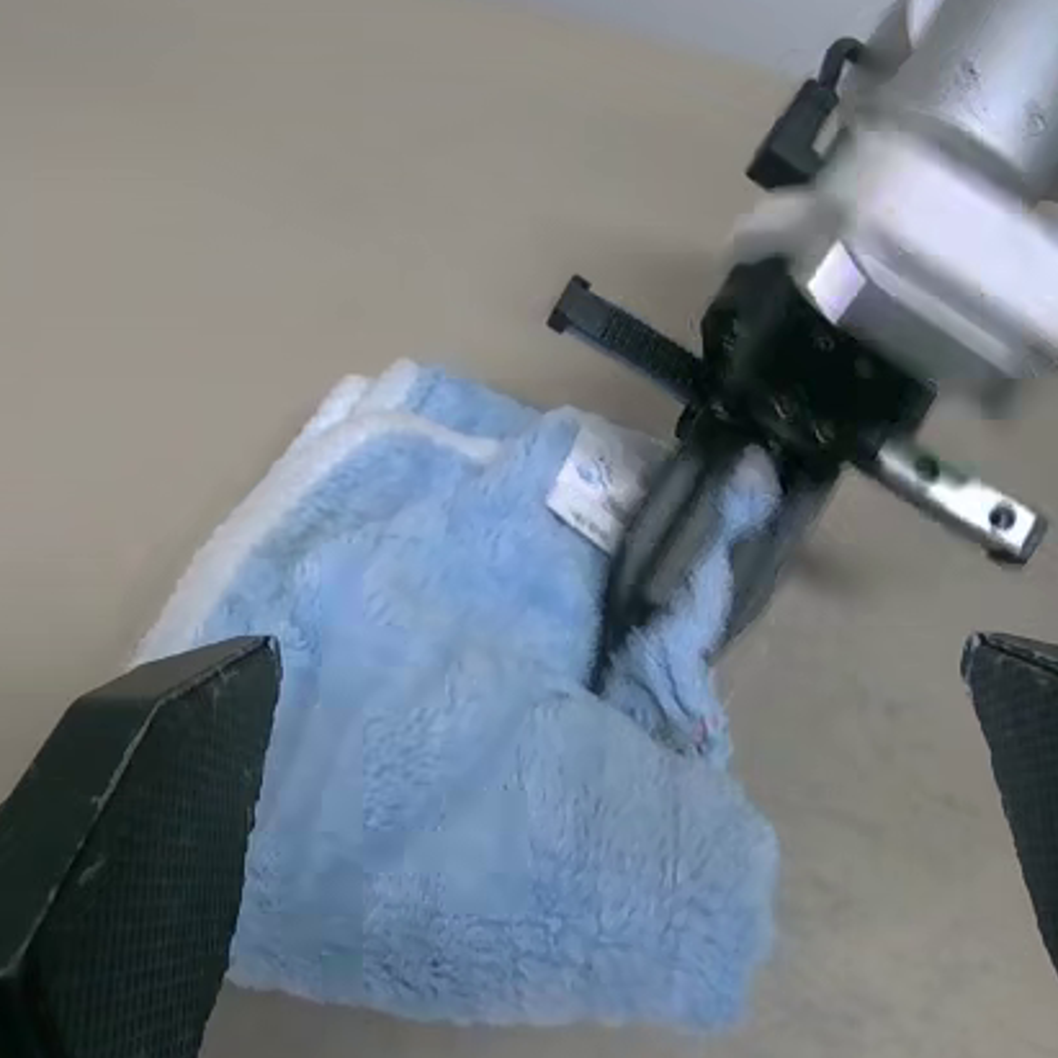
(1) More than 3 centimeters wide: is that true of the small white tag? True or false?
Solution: False
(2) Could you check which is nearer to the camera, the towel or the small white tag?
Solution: The towel
